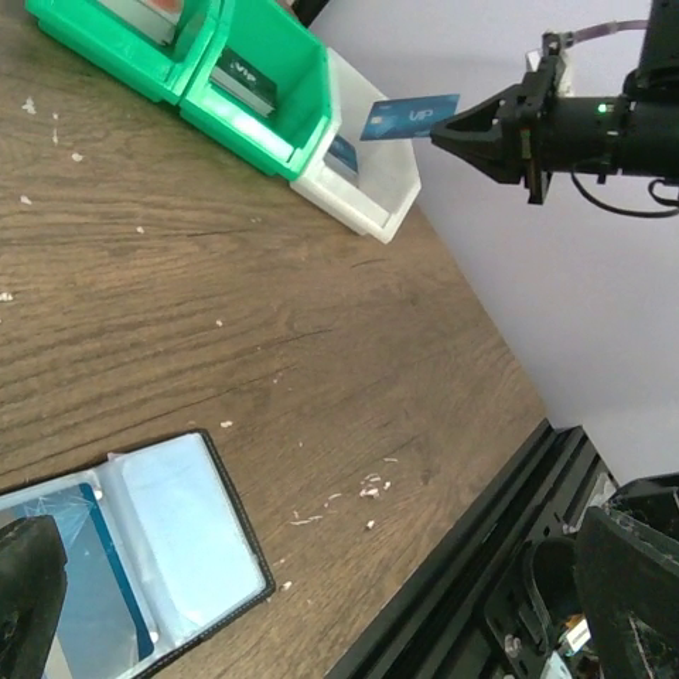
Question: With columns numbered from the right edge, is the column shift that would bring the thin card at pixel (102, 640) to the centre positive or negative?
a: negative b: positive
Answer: a: negative

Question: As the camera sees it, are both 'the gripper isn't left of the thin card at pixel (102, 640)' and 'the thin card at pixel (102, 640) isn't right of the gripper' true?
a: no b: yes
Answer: b: yes

